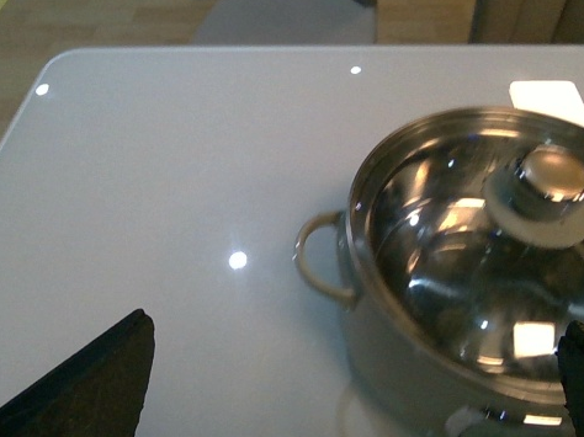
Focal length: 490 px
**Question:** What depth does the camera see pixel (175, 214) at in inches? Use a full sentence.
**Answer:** Seen from the camera, pixel (175, 214) lies at a depth of 21.0 inches.

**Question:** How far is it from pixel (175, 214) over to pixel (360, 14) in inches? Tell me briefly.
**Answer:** distance from pixel (175, 214) to pixel (360, 14) is roughly 38.5 inches

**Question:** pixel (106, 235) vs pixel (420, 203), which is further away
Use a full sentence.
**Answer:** As for pixel (106, 235) and pixel (420, 203), the farther away is pixel (106, 235).

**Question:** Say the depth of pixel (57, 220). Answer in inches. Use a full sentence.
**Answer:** The estimated depth of pixel (57, 220) from the camera is 21.1 inches.

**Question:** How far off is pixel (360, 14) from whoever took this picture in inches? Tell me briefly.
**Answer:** The depth of pixel (360, 14) is 50.9 inches.

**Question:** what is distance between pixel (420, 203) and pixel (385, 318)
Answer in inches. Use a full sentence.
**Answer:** The segment joining pixel (420, 203) and pixel (385, 318) has a length of 5.6 inches.

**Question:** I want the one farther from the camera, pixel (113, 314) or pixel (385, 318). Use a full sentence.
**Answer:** In terms of distance to the camera, between pixel (113, 314) and pixel (385, 318) the larger belongs to pixel (113, 314).

